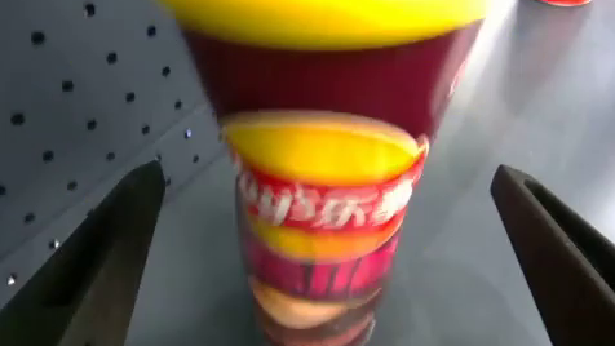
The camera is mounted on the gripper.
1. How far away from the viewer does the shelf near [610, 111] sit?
about 32.4 centimeters
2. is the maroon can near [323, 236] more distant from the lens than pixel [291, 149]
yes
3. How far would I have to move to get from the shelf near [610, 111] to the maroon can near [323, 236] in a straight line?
about 31.8 centimeters
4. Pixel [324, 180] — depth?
about 9.2 centimeters
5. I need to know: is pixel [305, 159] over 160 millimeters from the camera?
no
